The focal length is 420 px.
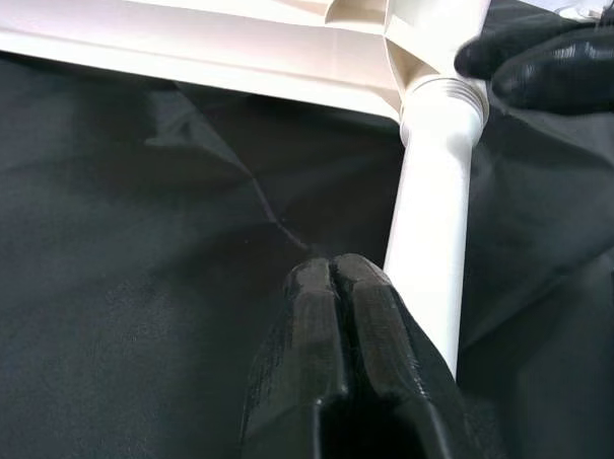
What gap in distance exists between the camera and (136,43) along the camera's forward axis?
28.5 cm

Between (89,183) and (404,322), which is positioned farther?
(89,183)

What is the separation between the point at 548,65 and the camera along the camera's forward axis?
0.133 meters

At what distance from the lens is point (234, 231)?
0.735 feet

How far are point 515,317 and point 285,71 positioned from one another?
7.77 inches

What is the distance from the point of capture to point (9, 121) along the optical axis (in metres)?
0.279

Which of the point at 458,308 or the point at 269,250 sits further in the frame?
the point at 269,250

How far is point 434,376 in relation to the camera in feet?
0.200

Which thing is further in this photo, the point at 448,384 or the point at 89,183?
the point at 89,183

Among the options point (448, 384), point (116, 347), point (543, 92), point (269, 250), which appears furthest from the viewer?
point (269, 250)

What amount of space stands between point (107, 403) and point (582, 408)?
193 mm

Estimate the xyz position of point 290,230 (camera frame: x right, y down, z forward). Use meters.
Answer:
(-0.009, 0.000, 0.227)

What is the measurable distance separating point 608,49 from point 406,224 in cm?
8.3

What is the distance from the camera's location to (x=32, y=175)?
0.244 metres

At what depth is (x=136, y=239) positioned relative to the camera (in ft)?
0.702

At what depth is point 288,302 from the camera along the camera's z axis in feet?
0.241

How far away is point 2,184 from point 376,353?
0.852 ft

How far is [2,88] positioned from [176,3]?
6.57 inches

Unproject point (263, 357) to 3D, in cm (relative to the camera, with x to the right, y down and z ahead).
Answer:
(-0.7, 2.1, 6.7)

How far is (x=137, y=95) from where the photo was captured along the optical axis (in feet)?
1.003

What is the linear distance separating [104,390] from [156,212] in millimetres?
99

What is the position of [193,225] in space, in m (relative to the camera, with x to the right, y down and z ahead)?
(-0.062, -0.002, 0.224)

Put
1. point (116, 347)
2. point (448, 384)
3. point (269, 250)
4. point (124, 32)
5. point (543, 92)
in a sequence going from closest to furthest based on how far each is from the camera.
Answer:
point (448, 384), point (543, 92), point (116, 347), point (269, 250), point (124, 32)
